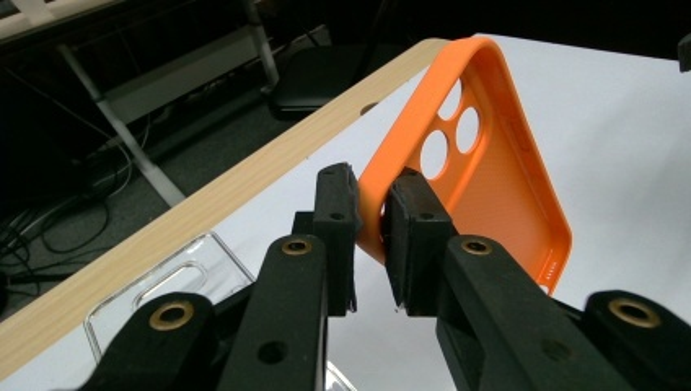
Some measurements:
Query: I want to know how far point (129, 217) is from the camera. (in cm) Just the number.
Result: 142.0
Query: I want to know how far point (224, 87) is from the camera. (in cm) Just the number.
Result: 207.6
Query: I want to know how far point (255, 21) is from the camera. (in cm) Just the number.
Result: 159.4
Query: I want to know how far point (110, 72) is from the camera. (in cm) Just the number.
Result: 149.8
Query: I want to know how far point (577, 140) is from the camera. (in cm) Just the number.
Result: 37.6
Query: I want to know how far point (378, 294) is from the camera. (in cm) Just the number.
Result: 28.9
